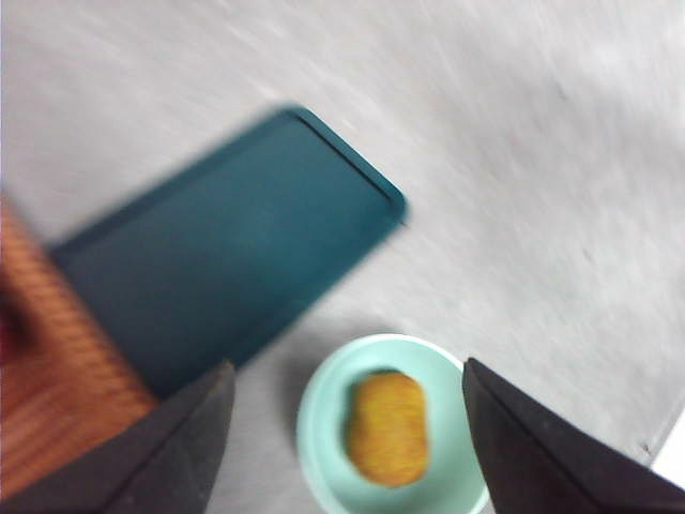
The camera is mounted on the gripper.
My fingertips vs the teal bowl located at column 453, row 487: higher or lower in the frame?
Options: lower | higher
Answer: higher
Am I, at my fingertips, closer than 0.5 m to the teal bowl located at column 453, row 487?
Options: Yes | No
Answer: Yes
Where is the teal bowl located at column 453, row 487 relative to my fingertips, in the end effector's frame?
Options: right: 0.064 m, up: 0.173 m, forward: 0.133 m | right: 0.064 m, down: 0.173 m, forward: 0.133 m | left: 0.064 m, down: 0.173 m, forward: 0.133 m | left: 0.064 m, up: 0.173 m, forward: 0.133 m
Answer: right: 0.064 m, down: 0.173 m, forward: 0.133 m
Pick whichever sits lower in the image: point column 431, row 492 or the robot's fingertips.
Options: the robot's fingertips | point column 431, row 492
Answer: point column 431, row 492
